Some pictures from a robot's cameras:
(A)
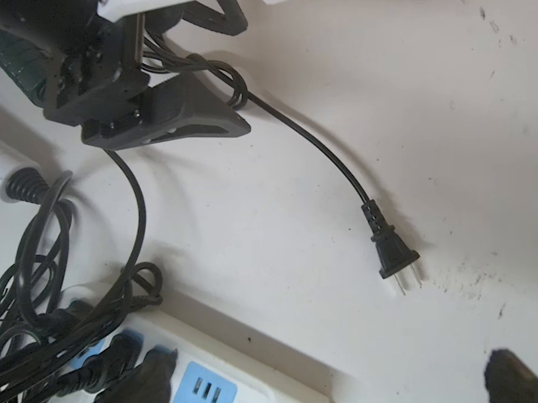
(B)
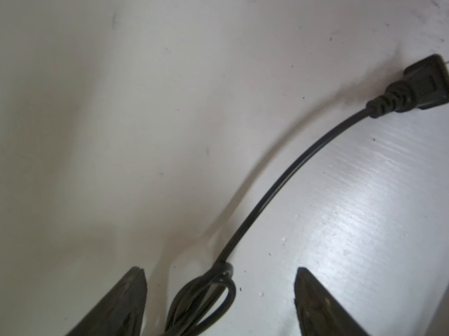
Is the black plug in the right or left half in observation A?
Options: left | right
right
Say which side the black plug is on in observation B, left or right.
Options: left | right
right
